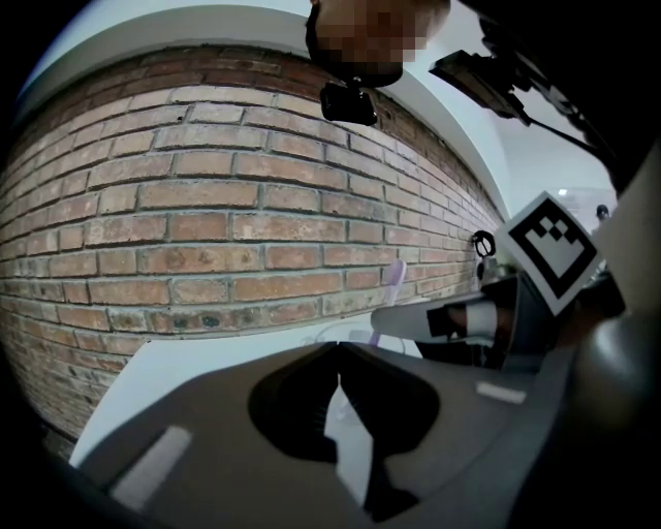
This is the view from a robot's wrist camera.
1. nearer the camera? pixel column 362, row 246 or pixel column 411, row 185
pixel column 362, row 246
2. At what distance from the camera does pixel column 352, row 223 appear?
34.7 centimetres
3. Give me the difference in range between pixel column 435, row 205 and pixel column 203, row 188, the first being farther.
29.9 centimetres
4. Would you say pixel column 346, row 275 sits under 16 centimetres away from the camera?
no
